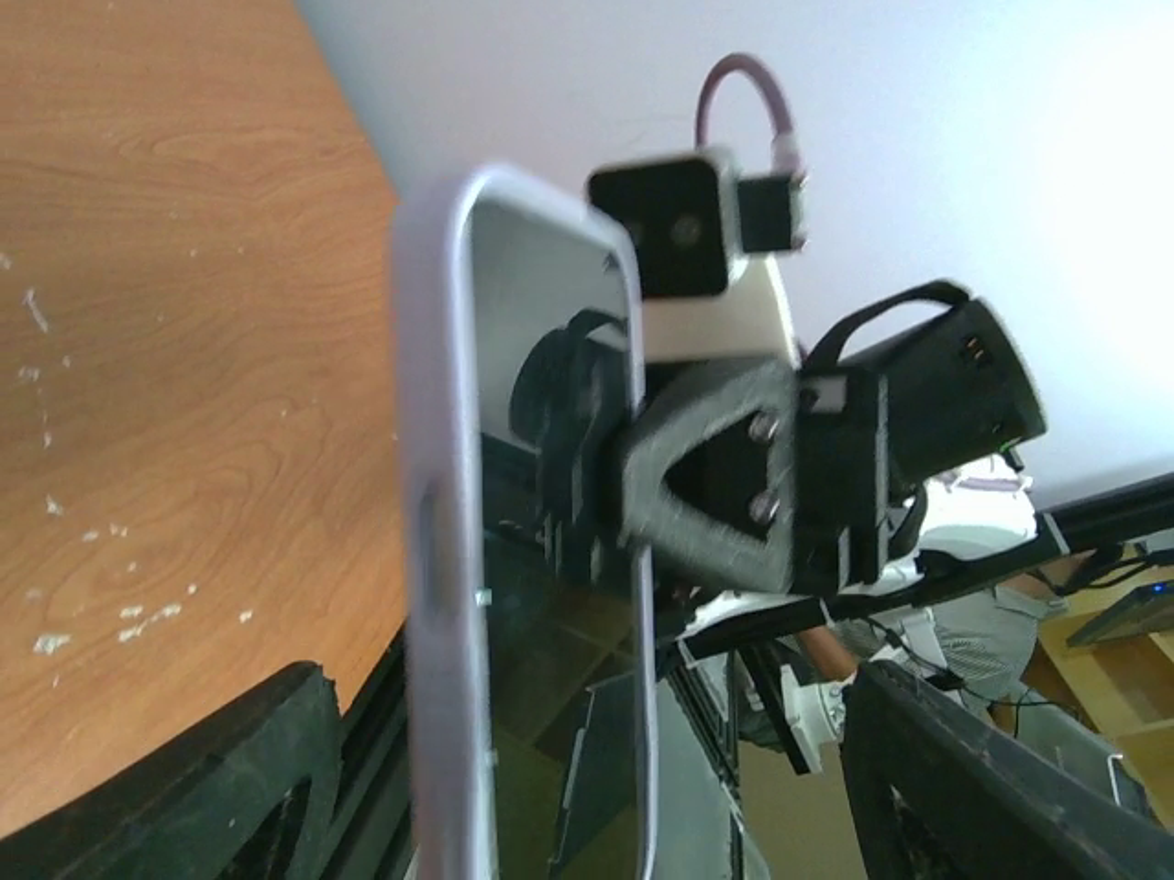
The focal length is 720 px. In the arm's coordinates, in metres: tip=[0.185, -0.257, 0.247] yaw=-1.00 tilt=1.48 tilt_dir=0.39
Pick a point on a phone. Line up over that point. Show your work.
Phone: pixel (516, 297)
Where the gripper would land: (490, 735)
Error right in the image ≈ -0.039 m, ignoring height (the point only appears right of the landing spot because of the viewpoint)
Error up in the image ≈ 0.045 m
Image right, in the arm's axes = (cos(yaw), sin(yaw)) = (cos(-1.00), sin(-1.00)) = (0.540, -0.841)
Image up, in the arm's axes = (-sin(yaw), cos(yaw)) = (0.841, 0.540)
Move = error right × image right + error up × image up = -0.039 × (0.540, -0.841) + 0.045 × (0.841, 0.540) = (0.017, 0.057) m
Target = tip + move = (0.185, -0.257) + (0.017, 0.057) = (0.202, -0.200) m
Length of the move = √(0.017² + 0.057²) = 0.059 m
Lined up before moving (within 0.02 m)? 0.059 ≥ 0.02, so no
